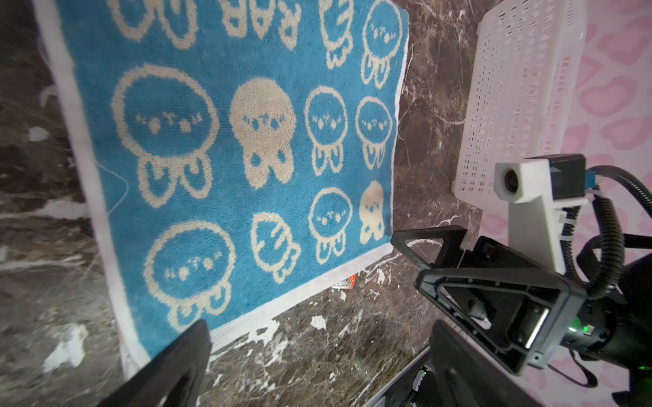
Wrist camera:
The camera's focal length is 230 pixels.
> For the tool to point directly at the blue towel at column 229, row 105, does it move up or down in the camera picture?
up
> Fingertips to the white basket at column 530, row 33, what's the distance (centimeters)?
44.2 cm
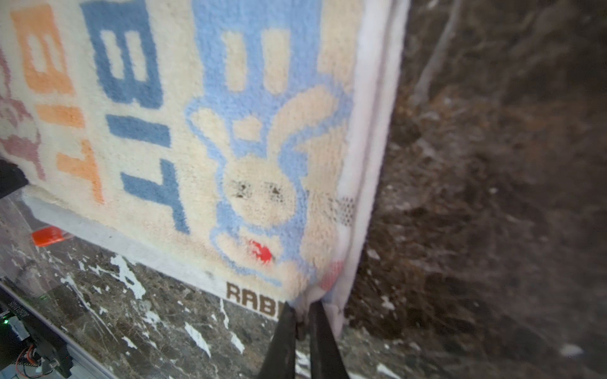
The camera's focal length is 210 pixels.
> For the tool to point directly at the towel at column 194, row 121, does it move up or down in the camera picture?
up
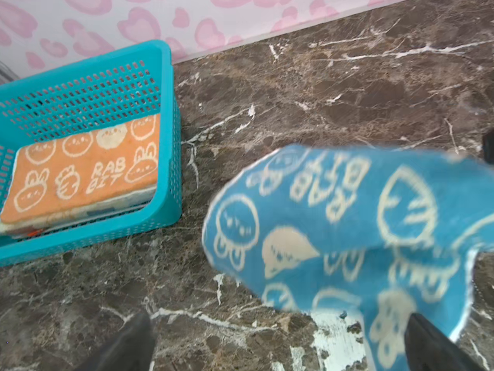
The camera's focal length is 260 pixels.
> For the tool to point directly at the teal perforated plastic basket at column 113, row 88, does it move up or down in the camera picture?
up
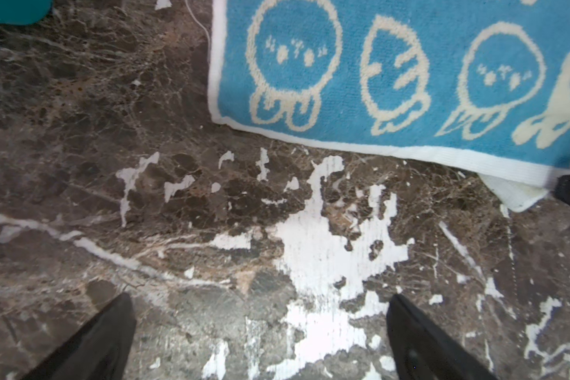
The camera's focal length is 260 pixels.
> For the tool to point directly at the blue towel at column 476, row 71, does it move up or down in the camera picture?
up
